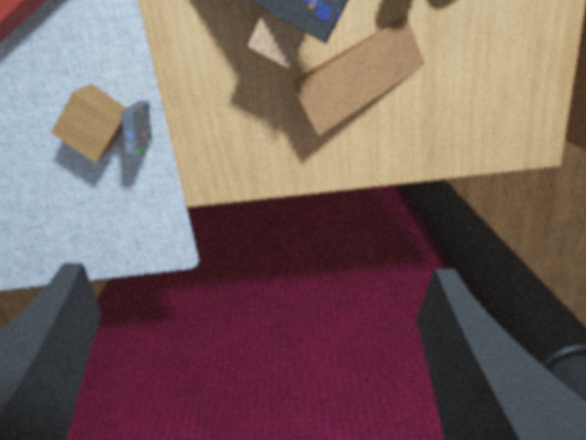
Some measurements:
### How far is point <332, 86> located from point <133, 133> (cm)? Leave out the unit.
16.3

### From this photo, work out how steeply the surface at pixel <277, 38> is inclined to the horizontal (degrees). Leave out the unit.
0

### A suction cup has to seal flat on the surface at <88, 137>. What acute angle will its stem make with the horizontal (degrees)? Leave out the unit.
90

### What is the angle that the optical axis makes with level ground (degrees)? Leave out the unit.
66

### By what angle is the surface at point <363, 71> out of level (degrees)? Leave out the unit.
22

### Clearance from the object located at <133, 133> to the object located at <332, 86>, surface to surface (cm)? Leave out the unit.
12.6

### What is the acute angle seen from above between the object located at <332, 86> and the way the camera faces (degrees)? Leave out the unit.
66

